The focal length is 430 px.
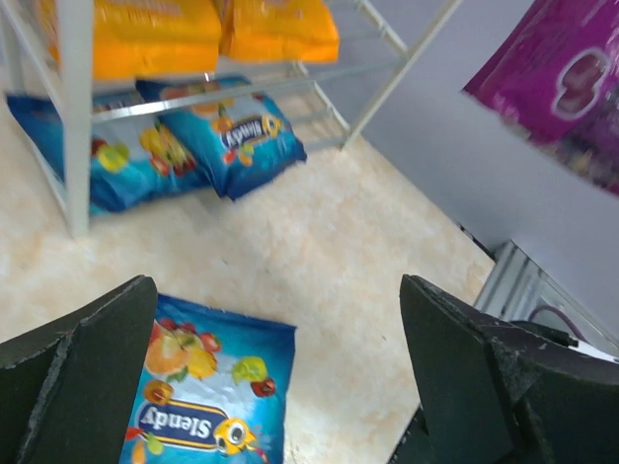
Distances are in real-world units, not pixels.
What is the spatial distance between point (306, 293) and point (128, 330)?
455 mm

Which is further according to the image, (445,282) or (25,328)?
(445,282)

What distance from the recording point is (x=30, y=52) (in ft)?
1.09

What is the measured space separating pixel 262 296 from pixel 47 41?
1.147 ft

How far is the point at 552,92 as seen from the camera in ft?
0.91

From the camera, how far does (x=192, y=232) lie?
536 mm

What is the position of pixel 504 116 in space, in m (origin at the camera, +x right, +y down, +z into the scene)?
(0.131, -0.077, 0.296)

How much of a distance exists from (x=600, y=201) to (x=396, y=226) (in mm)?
311

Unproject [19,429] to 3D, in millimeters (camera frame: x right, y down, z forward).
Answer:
(-48, 33, 66)

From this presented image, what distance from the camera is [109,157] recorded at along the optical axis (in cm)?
45.3

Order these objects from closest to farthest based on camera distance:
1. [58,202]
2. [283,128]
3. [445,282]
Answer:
[58,202] → [283,128] → [445,282]

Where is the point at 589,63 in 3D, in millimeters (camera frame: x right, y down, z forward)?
(167, -101, 265)

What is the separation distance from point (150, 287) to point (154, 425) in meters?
0.29

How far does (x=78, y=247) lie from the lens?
1.521ft

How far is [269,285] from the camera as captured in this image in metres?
0.55

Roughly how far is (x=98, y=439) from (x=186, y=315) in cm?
37.5

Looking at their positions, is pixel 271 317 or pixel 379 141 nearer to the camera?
pixel 271 317

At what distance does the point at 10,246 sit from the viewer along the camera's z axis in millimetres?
433

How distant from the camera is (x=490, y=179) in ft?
2.51

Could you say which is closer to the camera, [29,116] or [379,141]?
[29,116]

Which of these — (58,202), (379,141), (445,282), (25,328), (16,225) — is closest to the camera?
(25,328)

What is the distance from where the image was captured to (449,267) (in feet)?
2.32

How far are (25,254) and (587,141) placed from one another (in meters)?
0.51
